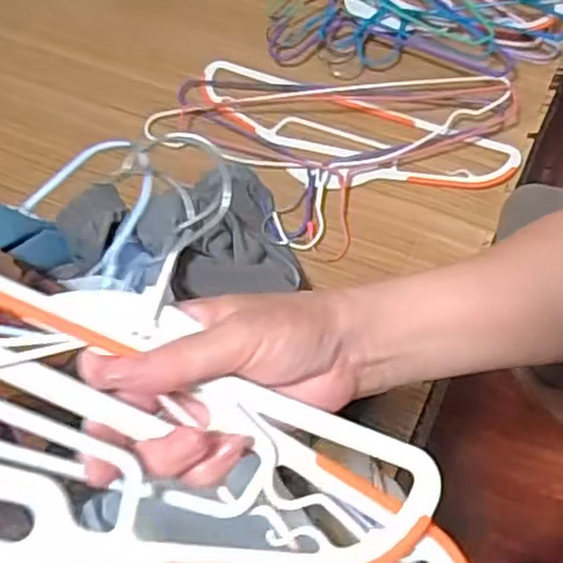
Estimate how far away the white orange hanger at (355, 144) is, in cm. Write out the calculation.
Opposite edges: (190, 100), (511, 117)
True size ~ 35.6 cm
Size in the image = sqrt((511 - 190)**2 + (117 - 100)**2) = 321 px
Focal length ~ 700 px
Depth = focal length * true size / size in the image = 700 * 35.6 / 321 = 77.6 cm
